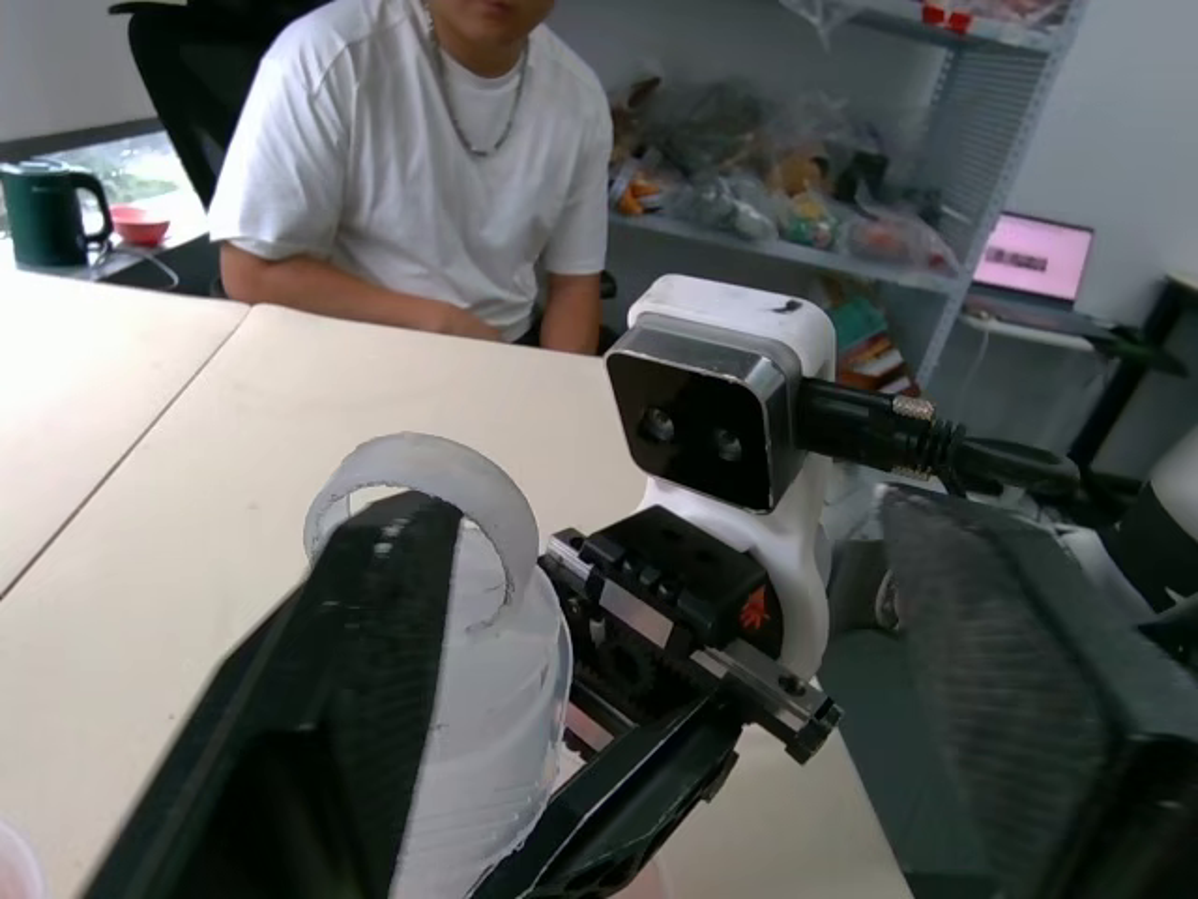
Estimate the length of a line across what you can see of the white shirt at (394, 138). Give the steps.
True size ≈ 47.3 cm
Edge pixels: (253, 92), (605, 208)
Apparent size = sqrt((605 - 253)^2 + (208 - 92)^2) = 371 px
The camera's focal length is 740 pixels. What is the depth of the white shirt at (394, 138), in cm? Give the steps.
Depth = focal length * true size / apparent size = 740 * 47.3 / 371 = 94.3 cm
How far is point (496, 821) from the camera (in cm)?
12.0
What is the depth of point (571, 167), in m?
1.010
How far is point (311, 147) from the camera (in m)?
0.819
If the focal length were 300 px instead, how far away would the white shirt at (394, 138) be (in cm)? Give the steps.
Depth = focal length * true size / apparent size = 300 * 47.3 / 371 = 38.2 cm
